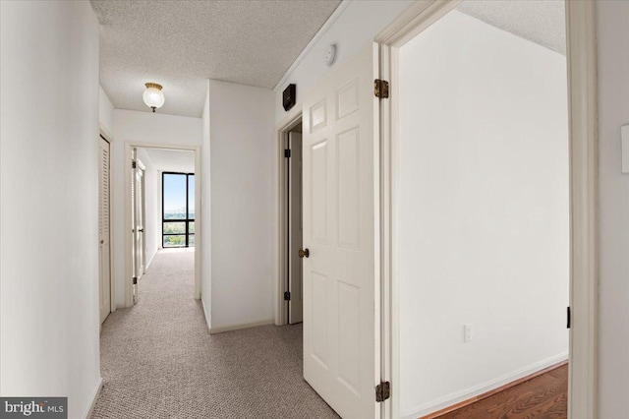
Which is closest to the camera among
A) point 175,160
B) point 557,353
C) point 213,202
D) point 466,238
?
point 466,238

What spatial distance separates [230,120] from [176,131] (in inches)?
56.5

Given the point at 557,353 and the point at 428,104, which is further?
the point at 557,353

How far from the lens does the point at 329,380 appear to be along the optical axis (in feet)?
6.38

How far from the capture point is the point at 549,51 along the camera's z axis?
7.86 feet

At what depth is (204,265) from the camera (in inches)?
146

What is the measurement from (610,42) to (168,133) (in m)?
4.40

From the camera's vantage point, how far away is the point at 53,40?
4.42ft

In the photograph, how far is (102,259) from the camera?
354 centimetres

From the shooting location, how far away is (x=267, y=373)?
234 centimetres

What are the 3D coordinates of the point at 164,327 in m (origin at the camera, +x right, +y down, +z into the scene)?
(-1.58, 1.24, 3.26)

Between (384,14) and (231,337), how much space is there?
114 inches

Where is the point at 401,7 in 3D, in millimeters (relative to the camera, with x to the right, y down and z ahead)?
(400, -929, 1424)

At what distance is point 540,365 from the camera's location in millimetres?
2287

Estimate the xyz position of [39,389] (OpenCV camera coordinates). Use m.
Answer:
(-1.04, 0.68, 1.18)

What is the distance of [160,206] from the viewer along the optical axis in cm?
1009

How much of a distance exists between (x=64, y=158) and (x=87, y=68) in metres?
0.75

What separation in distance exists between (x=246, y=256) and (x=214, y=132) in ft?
4.35

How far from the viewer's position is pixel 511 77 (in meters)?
2.20

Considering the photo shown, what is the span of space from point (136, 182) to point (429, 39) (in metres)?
4.45

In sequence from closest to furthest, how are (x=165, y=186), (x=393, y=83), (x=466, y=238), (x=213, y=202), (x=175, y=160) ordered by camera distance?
(x=393, y=83) → (x=466, y=238) → (x=213, y=202) → (x=175, y=160) → (x=165, y=186)

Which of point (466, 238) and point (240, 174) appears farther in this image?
point (240, 174)

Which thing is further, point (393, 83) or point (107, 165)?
point (107, 165)
